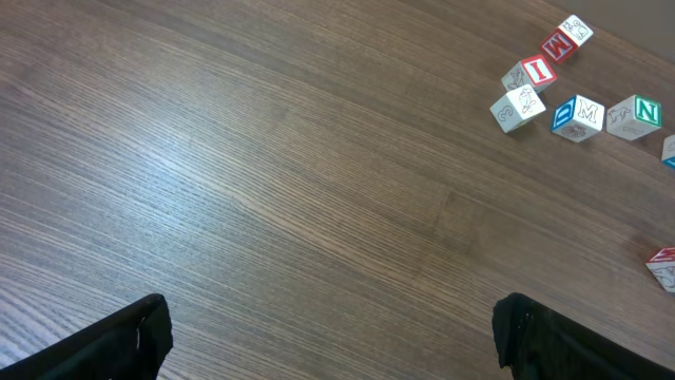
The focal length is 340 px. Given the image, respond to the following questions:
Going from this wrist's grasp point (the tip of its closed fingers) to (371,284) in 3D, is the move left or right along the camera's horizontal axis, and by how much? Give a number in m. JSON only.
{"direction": "right", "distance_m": 0.027}

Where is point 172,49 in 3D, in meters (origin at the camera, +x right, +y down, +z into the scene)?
(-0.149, -0.127, 0.305)

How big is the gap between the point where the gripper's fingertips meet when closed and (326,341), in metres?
0.18

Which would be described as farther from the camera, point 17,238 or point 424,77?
point 424,77

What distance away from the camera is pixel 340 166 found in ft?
0.98

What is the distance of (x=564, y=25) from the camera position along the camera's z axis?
13.80 inches

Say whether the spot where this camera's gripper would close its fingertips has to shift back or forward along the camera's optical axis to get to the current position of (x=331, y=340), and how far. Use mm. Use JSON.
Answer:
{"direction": "forward", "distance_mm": 161}

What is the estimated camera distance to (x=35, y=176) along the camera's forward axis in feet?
0.84

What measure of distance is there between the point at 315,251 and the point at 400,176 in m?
0.10

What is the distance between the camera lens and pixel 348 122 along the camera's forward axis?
31.2 centimetres

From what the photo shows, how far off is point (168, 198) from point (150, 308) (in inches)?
7.89

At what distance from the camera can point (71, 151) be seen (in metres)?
0.26

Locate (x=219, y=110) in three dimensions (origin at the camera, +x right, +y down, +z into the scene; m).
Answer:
(-0.102, -0.070, 0.295)

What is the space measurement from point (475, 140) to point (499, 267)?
119 mm

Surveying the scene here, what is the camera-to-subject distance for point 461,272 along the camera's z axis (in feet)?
0.94

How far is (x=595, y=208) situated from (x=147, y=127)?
0.41 m

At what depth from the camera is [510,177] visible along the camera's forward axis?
1.057 ft

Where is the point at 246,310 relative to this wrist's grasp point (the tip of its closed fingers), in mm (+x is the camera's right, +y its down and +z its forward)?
(-67, 55, 157)

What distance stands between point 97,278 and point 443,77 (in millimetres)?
345

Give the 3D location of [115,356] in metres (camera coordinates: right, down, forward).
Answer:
(-0.049, 0.036, 0.074)

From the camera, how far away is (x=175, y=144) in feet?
0.92

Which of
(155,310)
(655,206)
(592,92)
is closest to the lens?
(155,310)

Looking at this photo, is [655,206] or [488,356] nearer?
[488,356]

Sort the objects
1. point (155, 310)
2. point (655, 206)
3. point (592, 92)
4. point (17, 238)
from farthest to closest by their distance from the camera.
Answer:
point (592, 92), point (655, 206), point (17, 238), point (155, 310)

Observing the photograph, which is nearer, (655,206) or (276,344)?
(276,344)

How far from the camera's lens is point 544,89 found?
0.36 m

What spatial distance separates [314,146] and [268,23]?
135 millimetres
